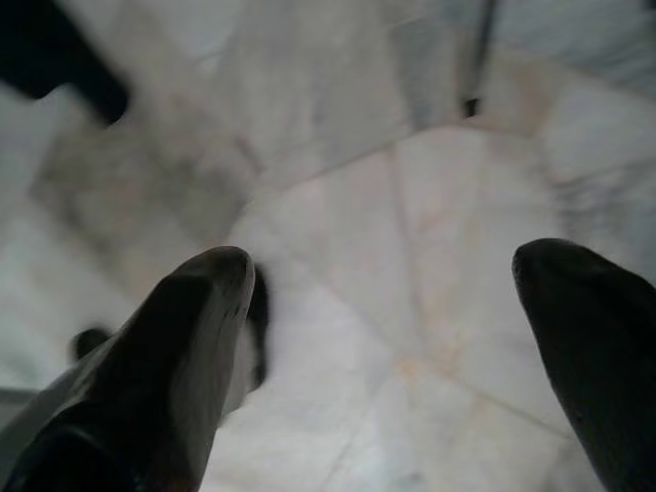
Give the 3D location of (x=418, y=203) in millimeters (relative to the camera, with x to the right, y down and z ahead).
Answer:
(137, -57, 640)

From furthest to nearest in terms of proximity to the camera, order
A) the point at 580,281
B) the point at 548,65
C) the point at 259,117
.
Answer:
the point at 548,65 → the point at 259,117 → the point at 580,281

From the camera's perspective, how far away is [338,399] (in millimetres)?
648

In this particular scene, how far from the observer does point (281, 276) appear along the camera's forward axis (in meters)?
0.635

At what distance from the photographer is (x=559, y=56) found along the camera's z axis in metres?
0.807

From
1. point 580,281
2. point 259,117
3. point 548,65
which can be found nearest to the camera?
point 580,281

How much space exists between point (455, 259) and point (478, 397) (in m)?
0.224

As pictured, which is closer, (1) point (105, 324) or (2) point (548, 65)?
(1) point (105, 324)

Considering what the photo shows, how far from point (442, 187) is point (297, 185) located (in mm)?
223

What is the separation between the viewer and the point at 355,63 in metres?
0.627

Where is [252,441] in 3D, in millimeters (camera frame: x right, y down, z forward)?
(-122, 316, 648)

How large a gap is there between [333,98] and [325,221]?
0.613 ft

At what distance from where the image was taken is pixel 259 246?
0.633m

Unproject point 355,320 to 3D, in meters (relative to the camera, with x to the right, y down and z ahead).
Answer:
(0.039, 0.124, 0.643)

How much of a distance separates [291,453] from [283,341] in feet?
0.594

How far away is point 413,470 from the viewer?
26.12 inches

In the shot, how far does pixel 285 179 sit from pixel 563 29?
2.143 feet

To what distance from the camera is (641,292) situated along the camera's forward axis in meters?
0.069

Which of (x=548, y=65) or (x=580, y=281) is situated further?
(x=548, y=65)

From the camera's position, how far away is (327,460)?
65.5 cm

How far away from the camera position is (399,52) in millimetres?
632

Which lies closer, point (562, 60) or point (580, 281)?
point (580, 281)

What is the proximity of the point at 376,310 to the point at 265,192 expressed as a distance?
24.9 centimetres
